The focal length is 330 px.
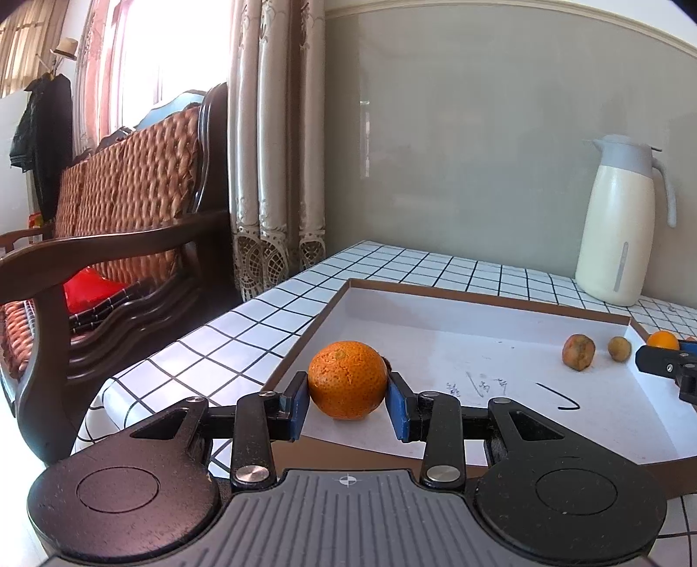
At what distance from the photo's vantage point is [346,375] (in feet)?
0.452

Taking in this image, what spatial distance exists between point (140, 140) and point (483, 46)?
987mm

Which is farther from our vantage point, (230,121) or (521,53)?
(230,121)

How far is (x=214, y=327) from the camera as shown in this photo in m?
0.340

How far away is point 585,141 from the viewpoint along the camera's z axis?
43.2cm

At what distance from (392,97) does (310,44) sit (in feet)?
0.684

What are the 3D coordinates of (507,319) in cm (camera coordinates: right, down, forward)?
(16.6, 1.8, 31.1)

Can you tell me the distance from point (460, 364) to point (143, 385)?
0.938 ft

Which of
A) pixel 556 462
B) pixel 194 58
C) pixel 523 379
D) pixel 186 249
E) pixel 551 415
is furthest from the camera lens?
pixel 194 58

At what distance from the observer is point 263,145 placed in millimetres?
574

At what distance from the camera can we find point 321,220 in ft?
2.252

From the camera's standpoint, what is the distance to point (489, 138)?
20.61 inches

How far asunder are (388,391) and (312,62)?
26.21 inches

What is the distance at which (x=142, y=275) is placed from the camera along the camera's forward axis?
2.580 feet

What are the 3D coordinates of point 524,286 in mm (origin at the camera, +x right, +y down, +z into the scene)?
(285, -25, 474)

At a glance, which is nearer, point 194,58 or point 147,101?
point 194,58

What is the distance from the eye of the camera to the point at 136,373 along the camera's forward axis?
0.256 metres

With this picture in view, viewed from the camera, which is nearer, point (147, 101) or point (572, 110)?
point (572, 110)

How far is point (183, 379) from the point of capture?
0.256 metres

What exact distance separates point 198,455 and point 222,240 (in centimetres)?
70.8

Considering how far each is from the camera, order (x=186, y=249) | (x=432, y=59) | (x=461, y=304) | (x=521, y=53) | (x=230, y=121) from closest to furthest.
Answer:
(x=461, y=304) < (x=521, y=53) < (x=432, y=59) < (x=230, y=121) < (x=186, y=249)

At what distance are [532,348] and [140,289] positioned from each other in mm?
810

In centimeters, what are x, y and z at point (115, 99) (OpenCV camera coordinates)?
(-129.9, -113.0, 119.9)
